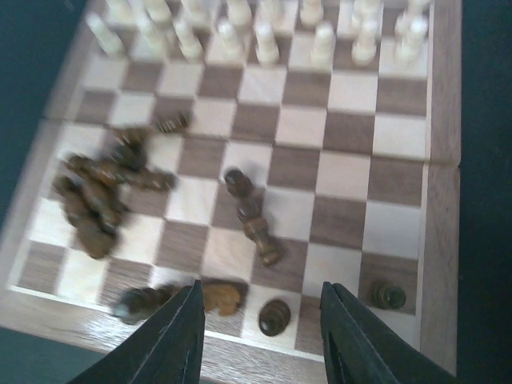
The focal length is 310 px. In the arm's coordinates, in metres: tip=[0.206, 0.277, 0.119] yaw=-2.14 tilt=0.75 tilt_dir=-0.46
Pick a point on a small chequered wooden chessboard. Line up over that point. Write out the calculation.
Small chequered wooden chessboard: pixel (331, 143)
Where the gripper would land: (277, 295)
Error right in the picture ≈ 0.037 m
Error up in the picture ≈ 0.091 m
Picture right, in the arm's axes = (cos(yaw), sin(yaw)) = (cos(-2.14), sin(-2.14)) = (-0.539, -0.842)
Picture up, in the arm's axes = (-sin(yaw), cos(yaw)) = (0.842, -0.539)
Move = error right × picture right + error up × picture up = 0.037 × (-0.539, -0.842) + 0.091 × (0.842, -0.539) = (0.057, -0.080) m
Goal = tip + move = (0.206, 0.277) + (0.057, -0.080) = (0.263, 0.197) m
Length of the move = √(0.057² + (-0.080)²) = 0.098 m
Lined up to begin with (within 0.02 m)? 0.098 ≥ 0.02, so no
